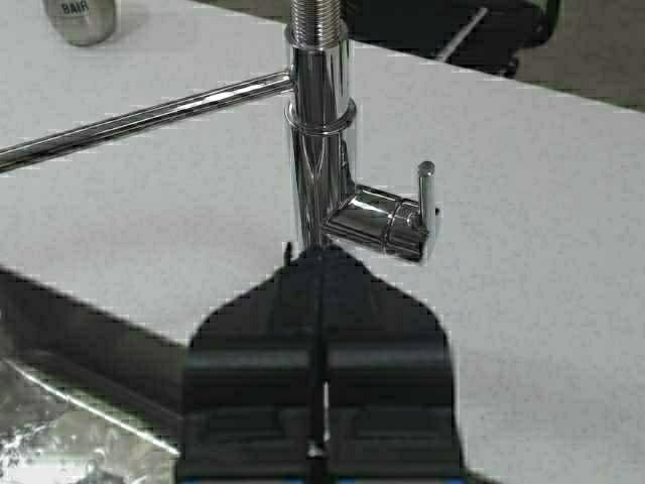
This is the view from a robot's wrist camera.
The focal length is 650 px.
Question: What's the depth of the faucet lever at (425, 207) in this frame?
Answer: Its depth is about 35.1 centimeters.

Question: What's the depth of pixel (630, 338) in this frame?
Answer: Its depth is about 54.3 centimeters.

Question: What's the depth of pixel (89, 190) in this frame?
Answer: Its depth is about 65.8 centimeters.

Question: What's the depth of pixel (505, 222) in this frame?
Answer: Its depth is about 62.6 centimeters.

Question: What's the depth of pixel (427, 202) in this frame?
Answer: Its depth is about 34.6 centimeters.

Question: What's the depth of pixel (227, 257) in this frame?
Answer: Its depth is about 60.1 centimeters.

